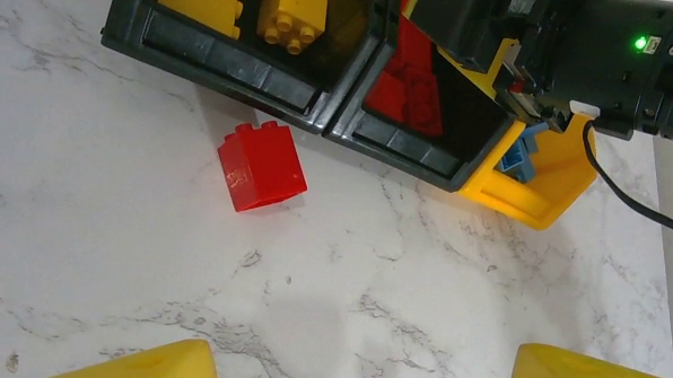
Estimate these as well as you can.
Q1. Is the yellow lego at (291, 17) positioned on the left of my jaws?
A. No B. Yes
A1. B

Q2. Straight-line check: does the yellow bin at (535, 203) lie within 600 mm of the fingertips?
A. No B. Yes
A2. B

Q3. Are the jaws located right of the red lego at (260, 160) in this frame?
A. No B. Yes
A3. B

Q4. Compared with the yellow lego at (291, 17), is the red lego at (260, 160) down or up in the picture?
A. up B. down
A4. B

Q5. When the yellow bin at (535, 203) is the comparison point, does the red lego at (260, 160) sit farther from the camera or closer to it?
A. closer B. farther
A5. A

